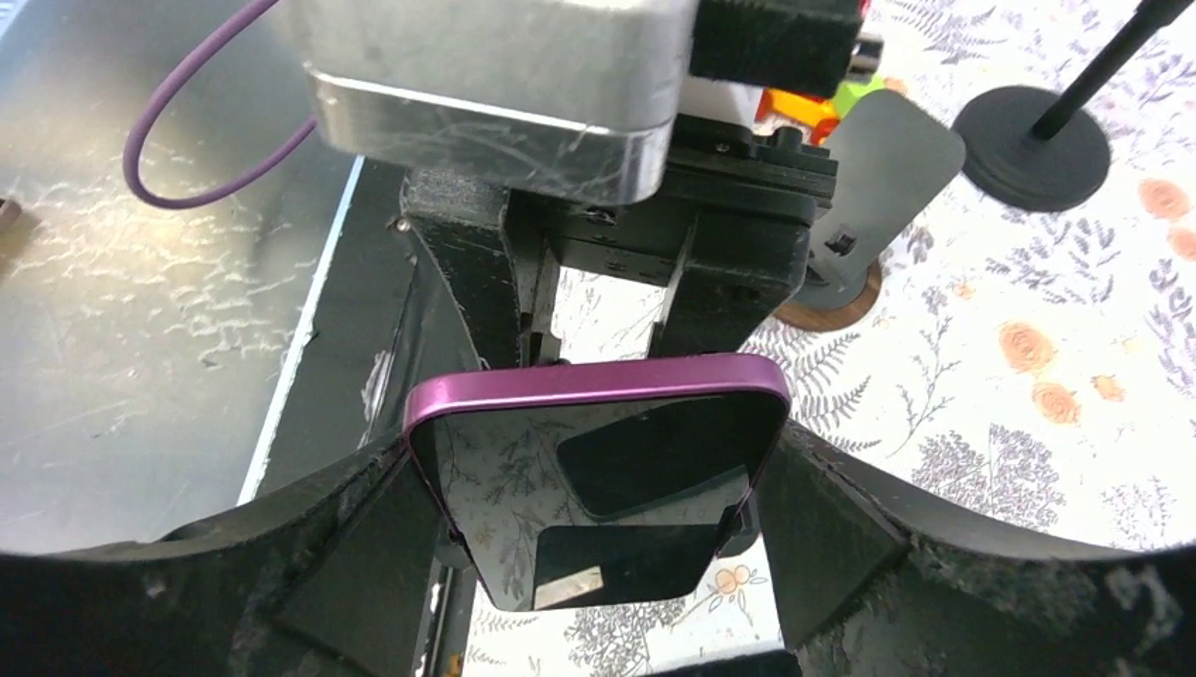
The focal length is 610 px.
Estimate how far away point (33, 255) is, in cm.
42.5
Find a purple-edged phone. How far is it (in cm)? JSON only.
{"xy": [591, 461], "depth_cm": 12.0}
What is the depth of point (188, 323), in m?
0.40
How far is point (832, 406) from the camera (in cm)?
38.4
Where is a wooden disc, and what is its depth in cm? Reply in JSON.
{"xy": [803, 318], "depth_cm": 40.1}
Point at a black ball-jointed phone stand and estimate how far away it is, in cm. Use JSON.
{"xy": [1035, 162], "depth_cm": 44.0}
